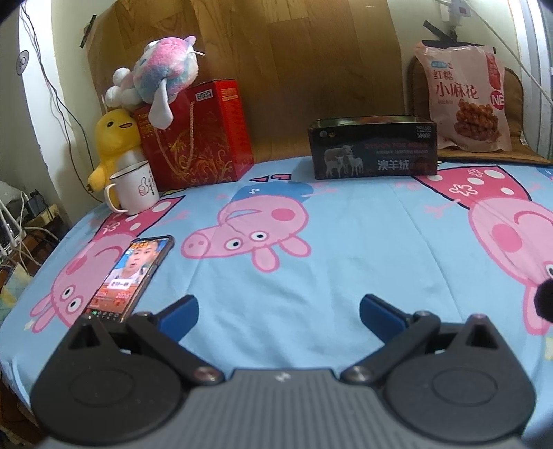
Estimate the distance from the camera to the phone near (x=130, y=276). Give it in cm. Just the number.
25.5
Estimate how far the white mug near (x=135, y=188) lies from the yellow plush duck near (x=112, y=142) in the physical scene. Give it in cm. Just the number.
13.0
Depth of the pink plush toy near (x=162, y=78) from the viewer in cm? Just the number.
36.1
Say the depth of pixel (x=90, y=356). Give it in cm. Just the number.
5.3
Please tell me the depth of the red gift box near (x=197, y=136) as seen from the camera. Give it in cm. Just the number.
43.8
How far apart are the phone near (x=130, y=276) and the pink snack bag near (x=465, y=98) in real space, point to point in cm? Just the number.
63.4
